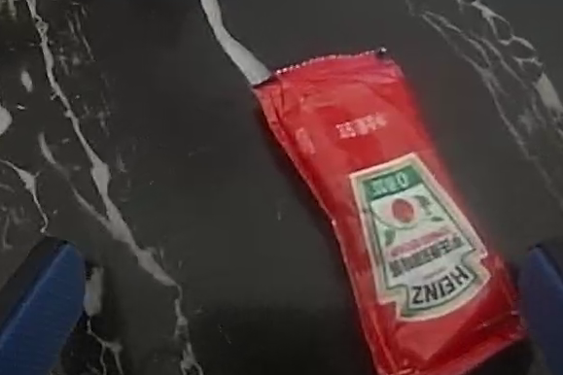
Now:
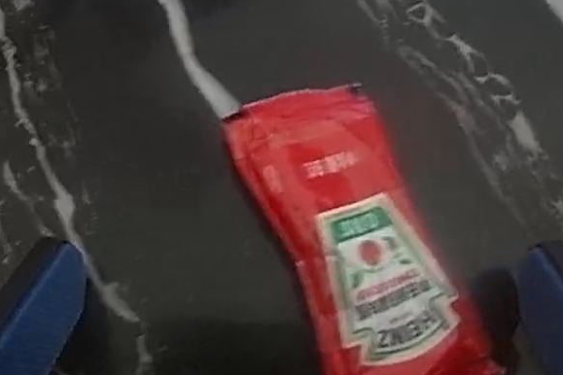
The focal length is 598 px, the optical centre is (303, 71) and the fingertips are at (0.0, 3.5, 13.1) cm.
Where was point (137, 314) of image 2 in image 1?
[173, 277]
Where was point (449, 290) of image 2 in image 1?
[480, 247]
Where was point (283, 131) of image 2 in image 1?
[313, 95]
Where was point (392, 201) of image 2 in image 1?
[422, 160]
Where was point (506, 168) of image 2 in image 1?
[531, 128]
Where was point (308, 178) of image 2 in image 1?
[340, 139]
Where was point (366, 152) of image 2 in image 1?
[394, 113]
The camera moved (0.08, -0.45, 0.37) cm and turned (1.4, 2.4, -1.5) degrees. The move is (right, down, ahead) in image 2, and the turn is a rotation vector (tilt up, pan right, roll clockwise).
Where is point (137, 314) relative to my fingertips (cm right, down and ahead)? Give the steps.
Same point in image 1: (173, 277)
Lens distortion: too large to triangulate
Estimated depth ≈ 11.3 cm
Right of the camera ≈ -3.4 cm
Down from the camera ≈ 5.0 cm
Offset = (right, down, depth) - fingertips = (-3.4, 5.0, 11.3) - (0.0, 3.5, 13.1) = (-3.4, 1.5, -1.8) cm
Between the fingers? maybe
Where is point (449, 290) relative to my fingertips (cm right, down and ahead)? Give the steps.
Same point in image 1: (480, 247)
Lens distortion: too large to triangulate
Estimated depth ≈ 11.3 cm
Right of the camera ≈ 3.0 cm
Down from the camera ≈ 4.5 cm
Offset = (right, down, depth) - fingertips = (3.0, 4.5, 11.3) - (0.0, 3.5, 13.1) = (3.0, 1.0, -1.8) cm
Between the fingers? maybe
